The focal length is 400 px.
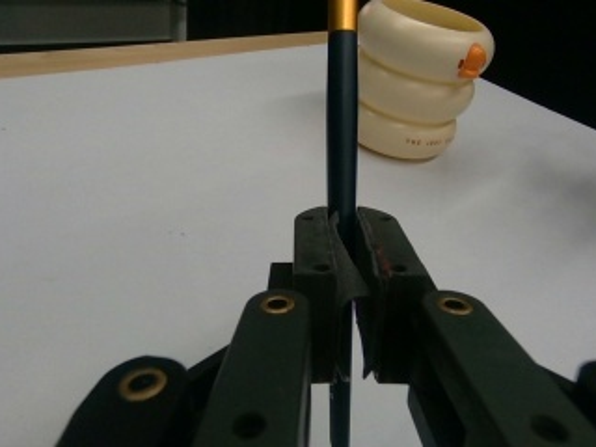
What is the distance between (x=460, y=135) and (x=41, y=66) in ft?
1.310

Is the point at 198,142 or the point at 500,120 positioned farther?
the point at 500,120

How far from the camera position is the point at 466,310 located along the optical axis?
70 mm

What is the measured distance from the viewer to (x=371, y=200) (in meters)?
0.276

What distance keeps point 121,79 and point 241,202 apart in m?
0.190

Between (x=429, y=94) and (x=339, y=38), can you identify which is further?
(x=429, y=94)

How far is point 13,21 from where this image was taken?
1338 millimetres

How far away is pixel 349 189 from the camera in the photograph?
0.294 feet

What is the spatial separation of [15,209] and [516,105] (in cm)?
51.4

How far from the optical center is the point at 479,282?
236mm

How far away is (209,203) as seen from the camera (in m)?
0.243

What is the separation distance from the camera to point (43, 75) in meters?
0.327

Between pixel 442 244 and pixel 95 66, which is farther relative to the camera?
pixel 95 66

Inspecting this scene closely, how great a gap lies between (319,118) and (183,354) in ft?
0.820

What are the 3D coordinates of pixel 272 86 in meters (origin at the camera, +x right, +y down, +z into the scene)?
(-0.024, -0.133, 0.392)

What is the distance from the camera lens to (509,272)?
0.247 meters

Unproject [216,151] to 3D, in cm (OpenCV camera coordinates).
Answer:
(-5.8, -5.1, 28.8)
